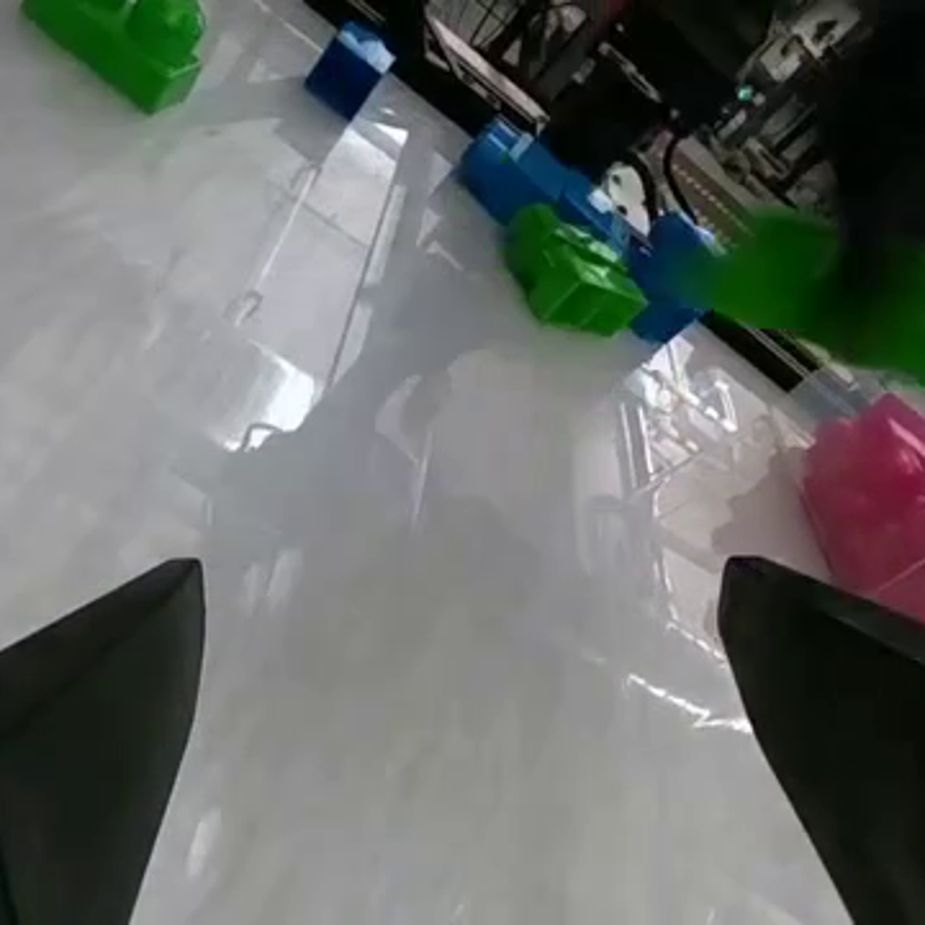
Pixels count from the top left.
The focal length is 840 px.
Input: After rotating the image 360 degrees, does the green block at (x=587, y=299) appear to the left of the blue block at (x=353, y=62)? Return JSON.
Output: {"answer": "no"}
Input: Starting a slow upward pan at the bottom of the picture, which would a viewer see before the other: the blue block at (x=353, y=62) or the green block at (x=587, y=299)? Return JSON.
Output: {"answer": "the green block"}
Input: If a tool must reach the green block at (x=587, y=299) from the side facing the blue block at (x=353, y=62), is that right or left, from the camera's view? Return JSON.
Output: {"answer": "left"}
